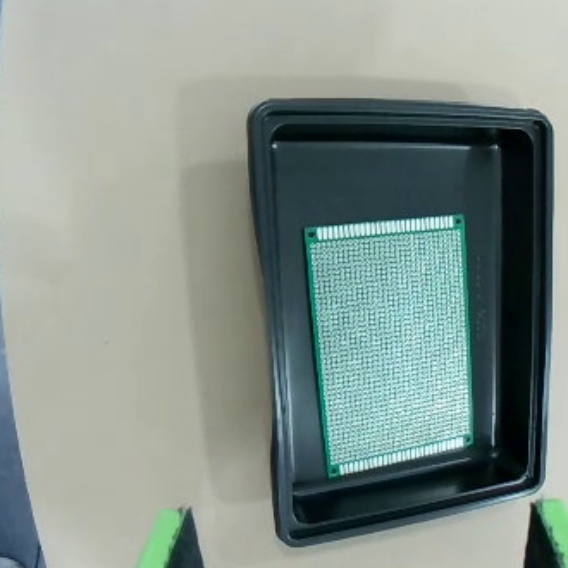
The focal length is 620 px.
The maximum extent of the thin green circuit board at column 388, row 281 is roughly 11.9 cm.
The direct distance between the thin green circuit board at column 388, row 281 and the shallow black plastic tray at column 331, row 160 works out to 6.1 cm.
